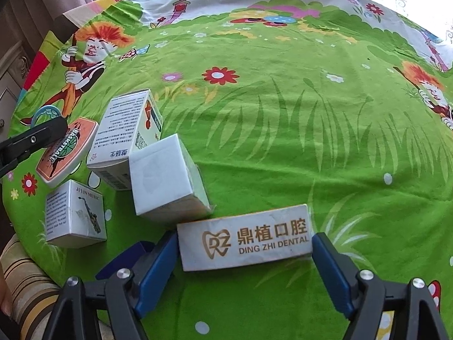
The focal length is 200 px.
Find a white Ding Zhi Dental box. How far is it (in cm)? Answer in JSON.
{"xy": [210, 256], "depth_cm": 10.9}
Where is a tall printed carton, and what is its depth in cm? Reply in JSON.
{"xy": [123, 139], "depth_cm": 11.0}
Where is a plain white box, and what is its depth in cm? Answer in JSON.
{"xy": [165, 179], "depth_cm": 9.6}
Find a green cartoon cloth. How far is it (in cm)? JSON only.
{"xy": [307, 123], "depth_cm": 16.0}
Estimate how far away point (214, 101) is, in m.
0.17
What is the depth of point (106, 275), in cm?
9.3
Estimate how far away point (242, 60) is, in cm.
20.3
